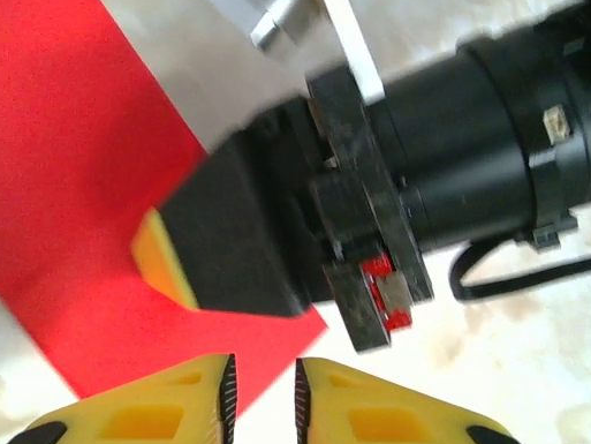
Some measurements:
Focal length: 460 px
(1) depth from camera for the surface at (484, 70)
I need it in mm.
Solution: About 123 mm.
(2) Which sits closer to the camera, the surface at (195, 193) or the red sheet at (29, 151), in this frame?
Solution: The surface at (195, 193).
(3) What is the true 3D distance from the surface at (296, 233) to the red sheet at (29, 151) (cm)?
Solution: About 10.8 cm.
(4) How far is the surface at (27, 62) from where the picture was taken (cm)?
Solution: About 16.8 cm.
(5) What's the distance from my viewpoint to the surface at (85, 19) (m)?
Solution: About 0.182 m.
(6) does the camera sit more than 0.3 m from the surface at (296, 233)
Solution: No.
